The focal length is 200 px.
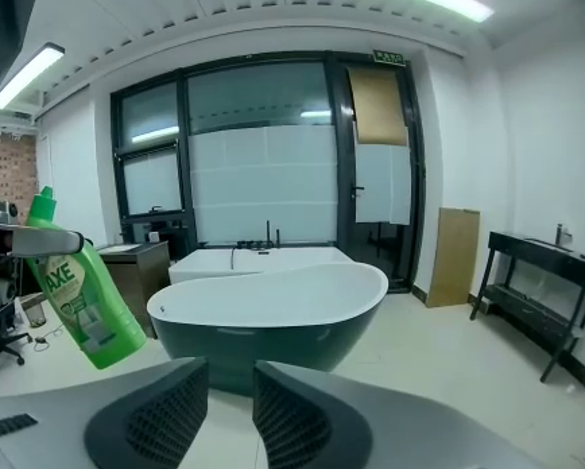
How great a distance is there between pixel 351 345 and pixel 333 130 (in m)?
1.923

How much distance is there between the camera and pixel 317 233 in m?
2.149

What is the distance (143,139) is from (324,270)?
2317 mm

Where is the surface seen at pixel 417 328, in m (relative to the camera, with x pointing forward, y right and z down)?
(1.597, 1.107, 0.747)

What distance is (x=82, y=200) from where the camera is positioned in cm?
150.8

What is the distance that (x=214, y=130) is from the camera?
190.7 cm

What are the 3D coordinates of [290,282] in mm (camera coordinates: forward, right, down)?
(1266, -7, 298)

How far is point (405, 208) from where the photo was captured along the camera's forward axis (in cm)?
217.0

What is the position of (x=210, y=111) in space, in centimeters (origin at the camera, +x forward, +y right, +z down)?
(186.9, -76.7, -131.5)

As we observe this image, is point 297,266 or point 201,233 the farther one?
point 201,233

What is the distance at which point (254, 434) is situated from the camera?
655 mm

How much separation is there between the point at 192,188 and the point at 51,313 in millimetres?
2252

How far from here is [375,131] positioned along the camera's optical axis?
6.613 feet

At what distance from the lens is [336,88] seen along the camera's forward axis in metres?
1.909

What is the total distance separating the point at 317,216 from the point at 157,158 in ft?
5.992

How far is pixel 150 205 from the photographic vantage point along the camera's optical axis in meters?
1.911

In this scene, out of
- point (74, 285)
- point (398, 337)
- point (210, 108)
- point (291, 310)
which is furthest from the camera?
point (210, 108)

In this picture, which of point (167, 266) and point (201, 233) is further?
point (201, 233)

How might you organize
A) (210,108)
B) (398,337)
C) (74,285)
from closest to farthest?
(74,285), (398,337), (210,108)

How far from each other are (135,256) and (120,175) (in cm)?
146.1

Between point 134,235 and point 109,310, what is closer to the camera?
point 109,310

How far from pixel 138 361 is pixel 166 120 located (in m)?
2.358

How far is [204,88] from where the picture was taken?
182.8 centimetres
